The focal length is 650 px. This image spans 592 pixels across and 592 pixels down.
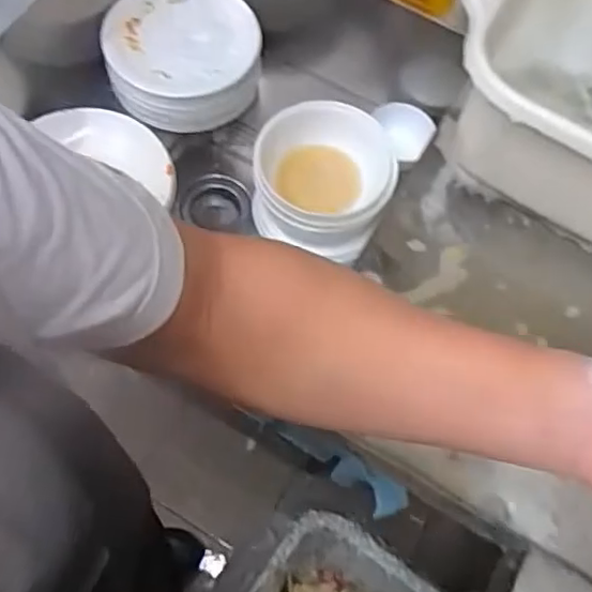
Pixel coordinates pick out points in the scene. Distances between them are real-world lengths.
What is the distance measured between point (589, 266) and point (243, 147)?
581mm

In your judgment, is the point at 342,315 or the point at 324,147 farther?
the point at 324,147

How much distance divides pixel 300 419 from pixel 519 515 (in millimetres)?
359

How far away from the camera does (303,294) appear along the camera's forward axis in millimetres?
358

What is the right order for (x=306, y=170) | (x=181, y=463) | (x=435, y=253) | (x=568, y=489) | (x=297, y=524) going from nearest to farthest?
(x=568, y=489) < (x=435, y=253) < (x=297, y=524) < (x=306, y=170) < (x=181, y=463)

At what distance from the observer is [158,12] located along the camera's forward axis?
39.75 inches

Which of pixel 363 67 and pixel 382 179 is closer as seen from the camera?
pixel 382 179

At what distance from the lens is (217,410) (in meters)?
1.49

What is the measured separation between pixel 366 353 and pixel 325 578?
694 mm

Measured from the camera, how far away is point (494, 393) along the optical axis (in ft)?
1.15

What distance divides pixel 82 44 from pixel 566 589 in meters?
0.97

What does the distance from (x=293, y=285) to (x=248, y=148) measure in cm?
78.4

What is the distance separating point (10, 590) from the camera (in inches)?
9.57

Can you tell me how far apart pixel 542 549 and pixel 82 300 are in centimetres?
52.4

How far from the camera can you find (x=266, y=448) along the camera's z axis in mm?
1470

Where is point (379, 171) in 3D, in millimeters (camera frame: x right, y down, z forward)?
(119, -179, 947)

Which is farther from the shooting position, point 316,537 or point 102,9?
point 102,9

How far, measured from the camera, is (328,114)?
0.90 meters

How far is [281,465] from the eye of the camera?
144.1cm

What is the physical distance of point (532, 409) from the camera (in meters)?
0.34

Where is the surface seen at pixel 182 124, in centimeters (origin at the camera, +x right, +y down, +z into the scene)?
(-17.5, -26.3, 99.6)

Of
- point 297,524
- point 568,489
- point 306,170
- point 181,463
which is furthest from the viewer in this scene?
point 181,463

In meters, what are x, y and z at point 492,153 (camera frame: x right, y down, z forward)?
(0.213, -0.154, 0.718)
